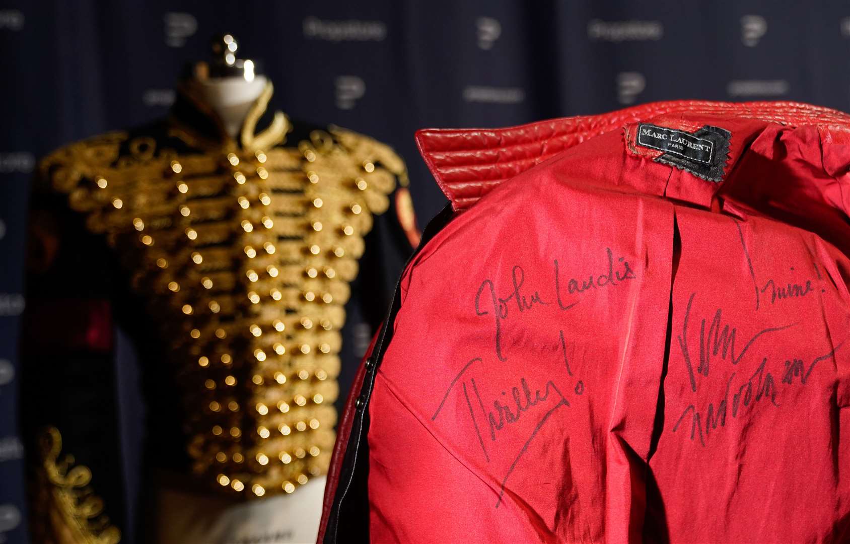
**Question:** At what distance from the camera does the black fabric label at (689, 149) appear?
**Answer:** 3.2 ft.

**Question:** Please give distance of the black fabric label at (689, 149) from the jacket collar at (213, 127).
**Answer:** 2.3 ft.

